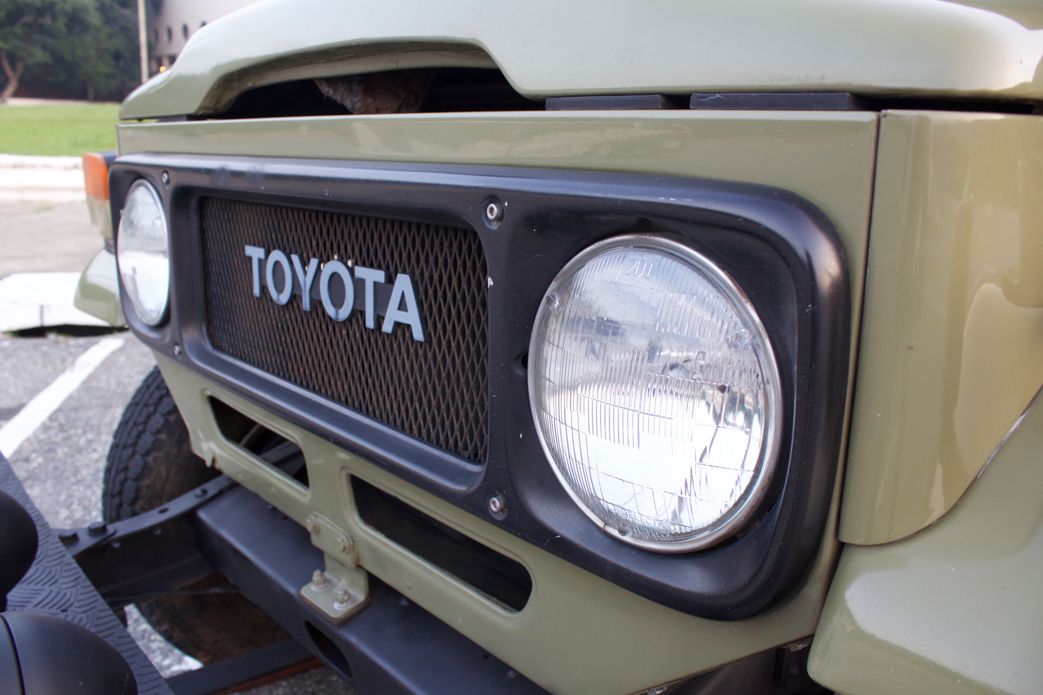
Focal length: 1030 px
Q1. In the real world, how wide is the headlight lens at (654, 394)?
(1) 0.115 metres
(2) 0.196 metres
A1. 2

